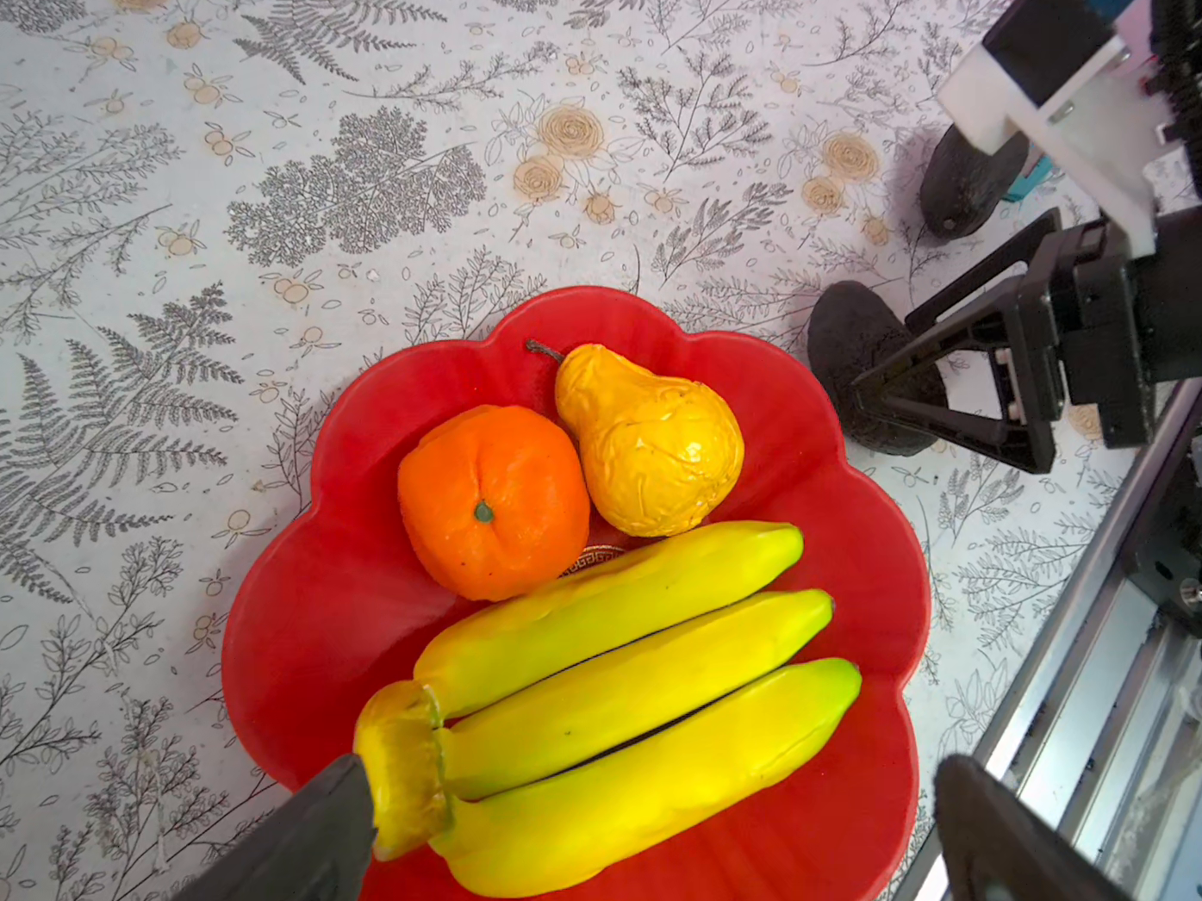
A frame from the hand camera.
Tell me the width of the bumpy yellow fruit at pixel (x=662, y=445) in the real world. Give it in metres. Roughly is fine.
approx. 0.07 m
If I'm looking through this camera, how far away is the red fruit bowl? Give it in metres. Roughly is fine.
approx. 0.21 m
